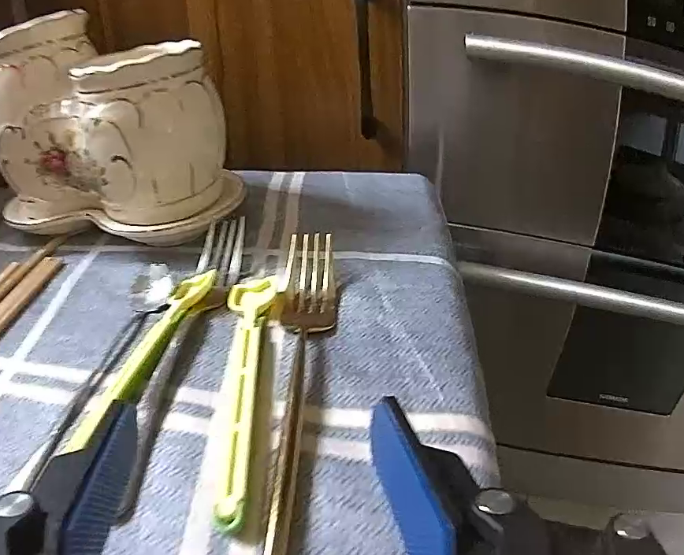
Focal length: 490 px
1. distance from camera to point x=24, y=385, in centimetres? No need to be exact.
About 18 cm
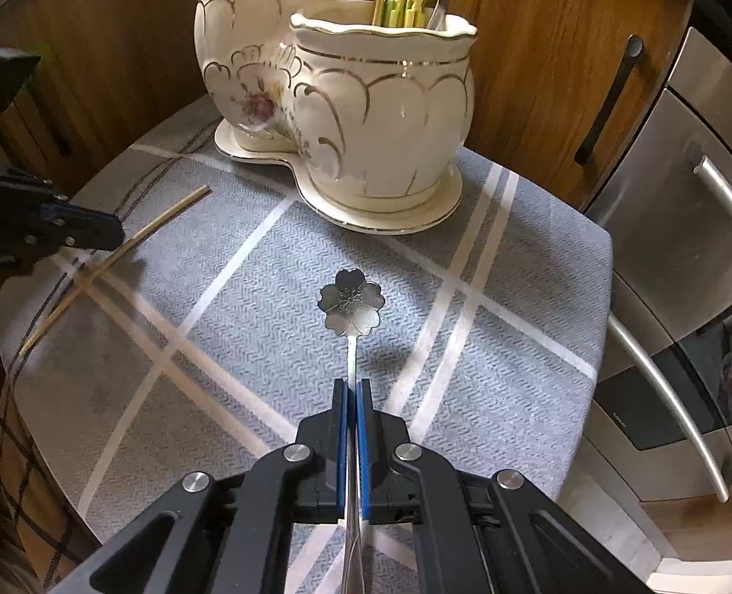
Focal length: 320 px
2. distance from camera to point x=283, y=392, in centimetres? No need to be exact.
About 14 cm
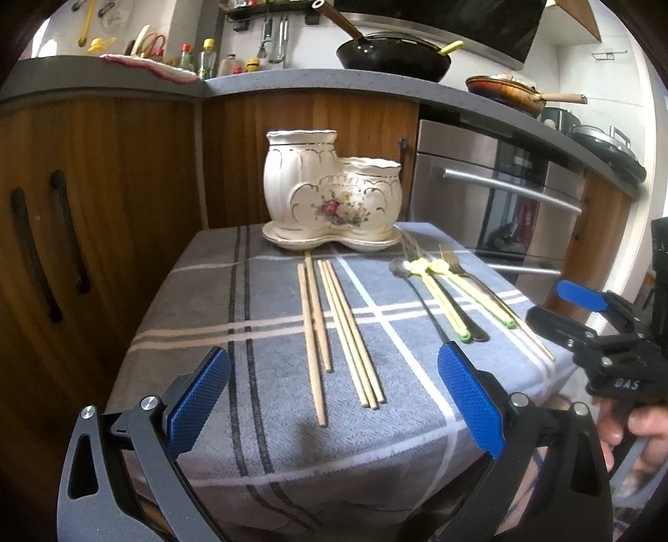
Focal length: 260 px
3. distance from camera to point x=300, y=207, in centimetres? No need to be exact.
About 29 cm
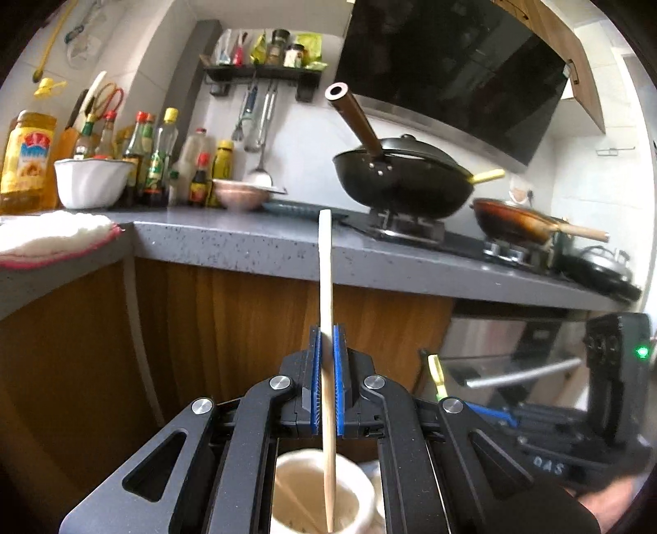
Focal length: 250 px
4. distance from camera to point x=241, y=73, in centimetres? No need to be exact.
About 60 cm
